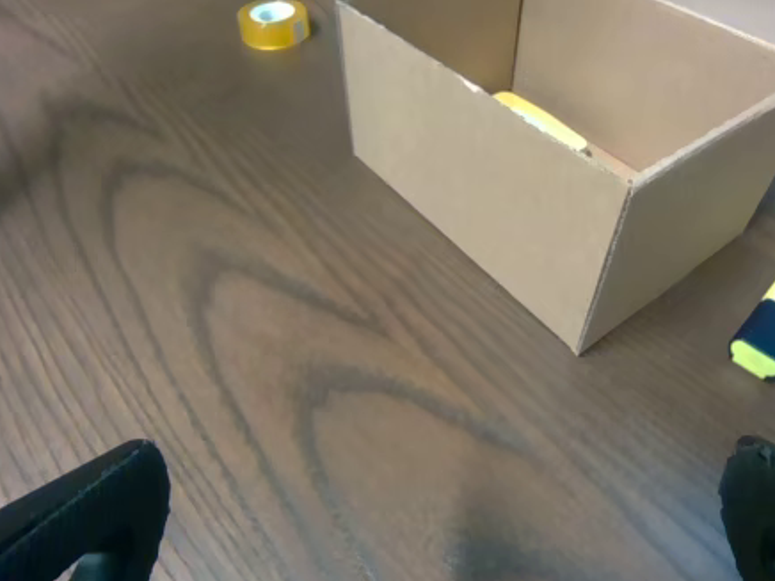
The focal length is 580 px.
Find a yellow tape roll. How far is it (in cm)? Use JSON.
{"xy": [271, 18], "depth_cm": 45.3}
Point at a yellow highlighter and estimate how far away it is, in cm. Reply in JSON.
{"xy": [768, 342], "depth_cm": 25.3}
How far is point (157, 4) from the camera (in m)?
0.51
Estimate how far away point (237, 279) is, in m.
0.29
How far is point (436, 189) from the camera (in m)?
0.30
